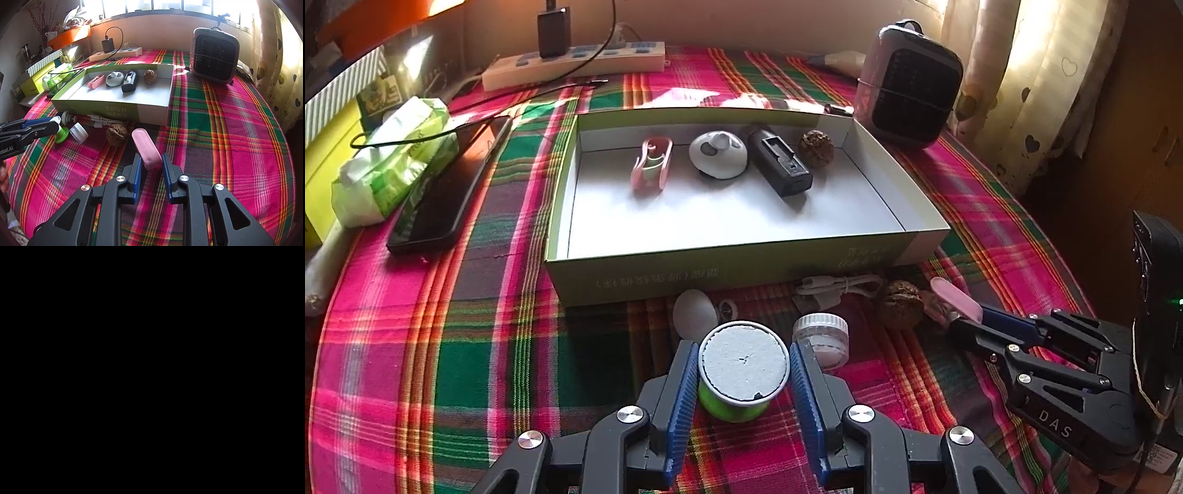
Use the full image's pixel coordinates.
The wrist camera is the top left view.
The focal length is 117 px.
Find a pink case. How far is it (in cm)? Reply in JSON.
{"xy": [146, 148], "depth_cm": 11.4}
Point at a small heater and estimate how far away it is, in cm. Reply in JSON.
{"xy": [214, 55], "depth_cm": 19.2}
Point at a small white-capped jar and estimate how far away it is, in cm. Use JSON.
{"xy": [79, 132], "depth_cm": 13.5}
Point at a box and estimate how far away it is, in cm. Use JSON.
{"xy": [117, 110], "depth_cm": 15.4}
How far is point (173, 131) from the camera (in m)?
0.157
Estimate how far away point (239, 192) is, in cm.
9.1
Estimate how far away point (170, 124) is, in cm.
16.5
